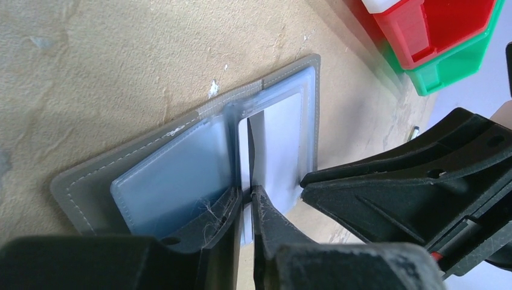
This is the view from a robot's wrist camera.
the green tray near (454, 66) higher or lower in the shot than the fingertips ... higher
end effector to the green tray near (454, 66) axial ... 21.0 cm
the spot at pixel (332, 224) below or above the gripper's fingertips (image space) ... below
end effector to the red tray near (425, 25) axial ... 12.5 cm
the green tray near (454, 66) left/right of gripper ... right
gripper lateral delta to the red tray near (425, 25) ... 13.8 cm to the right
